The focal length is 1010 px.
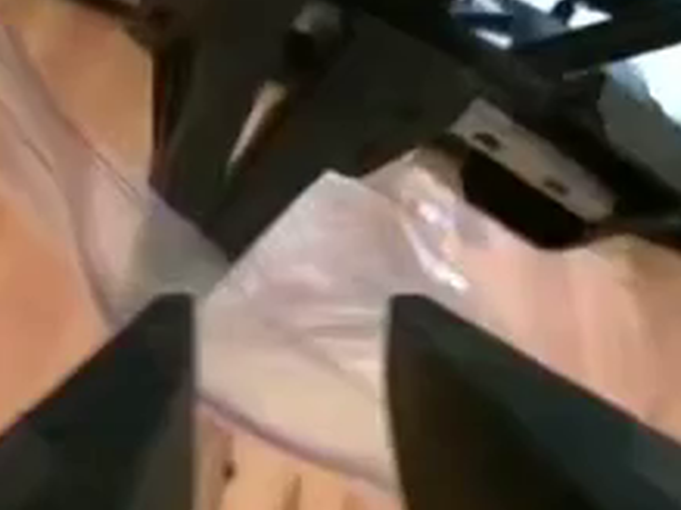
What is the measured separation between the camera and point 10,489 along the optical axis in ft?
0.204

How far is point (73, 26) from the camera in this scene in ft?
1.934

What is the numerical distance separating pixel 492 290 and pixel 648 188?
352mm

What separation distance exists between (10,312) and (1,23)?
219 mm

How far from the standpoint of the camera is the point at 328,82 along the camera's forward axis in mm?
209

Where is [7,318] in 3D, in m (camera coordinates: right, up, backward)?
(-0.144, -0.028, -0.420)

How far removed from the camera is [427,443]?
8.6cm

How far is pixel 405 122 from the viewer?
0.218 meters

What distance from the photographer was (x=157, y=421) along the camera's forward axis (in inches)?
2.93

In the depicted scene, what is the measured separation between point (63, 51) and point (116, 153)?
0.089 metres

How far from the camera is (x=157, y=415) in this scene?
7.6 cm

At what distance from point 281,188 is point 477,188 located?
3.16 inches

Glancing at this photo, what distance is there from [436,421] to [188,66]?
14.3 cm

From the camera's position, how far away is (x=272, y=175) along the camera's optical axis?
20.7cm

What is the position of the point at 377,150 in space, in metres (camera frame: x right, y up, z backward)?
(0.007, 0.023, -0.222)

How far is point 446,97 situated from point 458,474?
0.145m

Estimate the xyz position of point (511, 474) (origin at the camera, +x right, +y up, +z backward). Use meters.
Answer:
(0.012, -0.015, -0.076)

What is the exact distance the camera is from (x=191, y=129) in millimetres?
202
